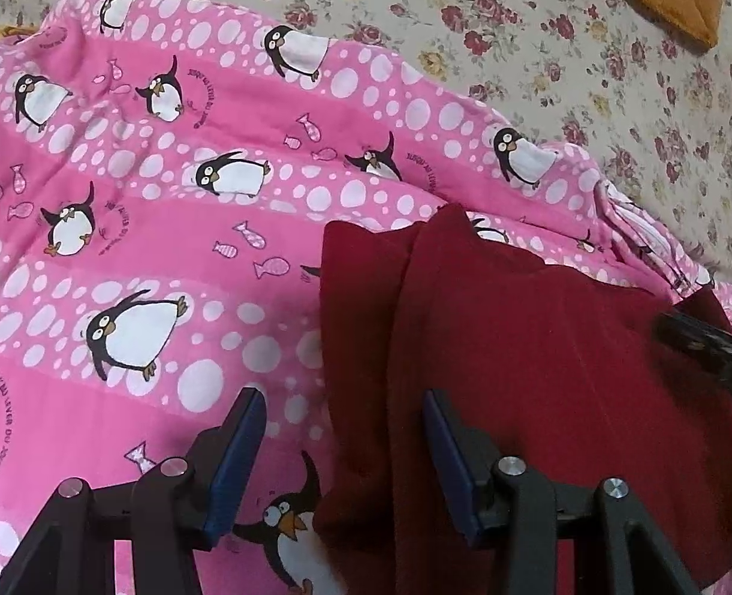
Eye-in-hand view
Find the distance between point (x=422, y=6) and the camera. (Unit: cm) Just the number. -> 23.9
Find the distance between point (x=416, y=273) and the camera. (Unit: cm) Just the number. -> 16.0
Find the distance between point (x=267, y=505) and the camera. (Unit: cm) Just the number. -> 11.7
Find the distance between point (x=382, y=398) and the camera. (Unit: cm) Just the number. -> 13.0
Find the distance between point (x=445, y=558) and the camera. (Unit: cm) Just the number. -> 8.9
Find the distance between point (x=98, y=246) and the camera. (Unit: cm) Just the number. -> 17.6
